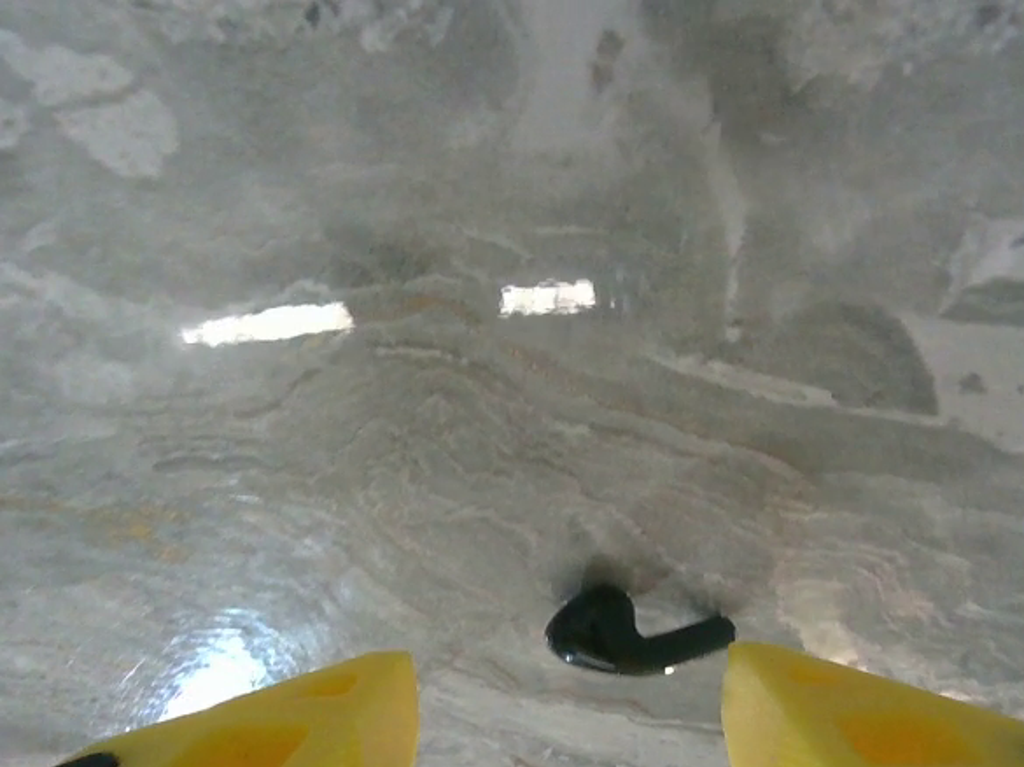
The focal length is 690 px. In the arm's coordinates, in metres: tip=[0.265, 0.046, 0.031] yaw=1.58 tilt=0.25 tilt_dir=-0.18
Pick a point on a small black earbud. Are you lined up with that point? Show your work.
Small black earbud: at (631, 634)
Where the gripper would land: (574, 548)
Offset right in the image ≈ 0.010 m
Offset up in the image ≈ -0.015 m
Image right, in the arm's axes = (cos(yaw), sin(yaw)) = (cos(1.58), sin(1.58)) = (-0.009, 1.000)
Image up, in the arm's axes = (-sin(yaw), cos(yaw)) = (-1.000, -0.009)
Move = offset right * image right + offset up * image up = 0.010 * (-0.009, 1.000) + (-0.015) * (-1.000, -0.009) = (0.015, 0.010) m
New position = tip + move = (0.265, 0.046) + (0.015, 0.010) = (0.280, 0.056) m
Distance to move = sqrt(0.015^2 + 0.010^2) = 0.018 m
Lined up (within 0.02 m)? 0.018 < 0.02, so yes
